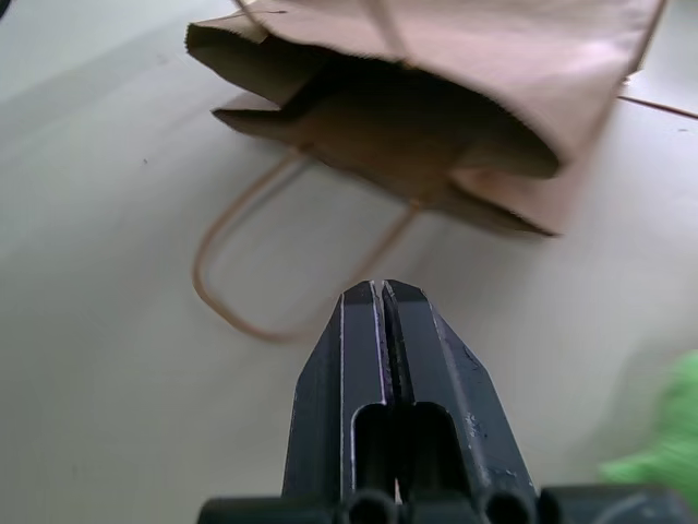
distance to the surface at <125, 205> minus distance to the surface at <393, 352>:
0.174 m
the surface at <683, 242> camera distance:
0.191 m
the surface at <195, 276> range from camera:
0.208 m
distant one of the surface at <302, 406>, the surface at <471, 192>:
the surface at <471, 192>
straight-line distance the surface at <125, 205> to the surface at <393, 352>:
0.225 m
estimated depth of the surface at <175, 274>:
0.211 m
